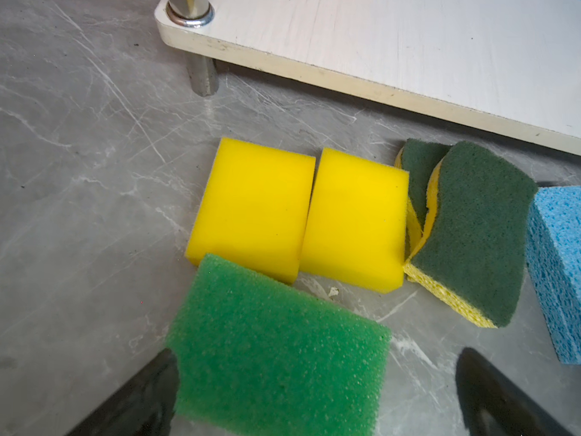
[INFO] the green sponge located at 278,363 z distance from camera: 15.3 centimetres
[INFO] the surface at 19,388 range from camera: 17.8 centimetres
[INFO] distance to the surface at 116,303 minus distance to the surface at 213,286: 3.4 centimetres
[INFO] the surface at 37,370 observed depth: 18.1 centimetres
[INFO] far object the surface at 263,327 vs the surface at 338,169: the surface at 338,169
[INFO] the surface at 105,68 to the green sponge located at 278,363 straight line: 26.2 centimetres
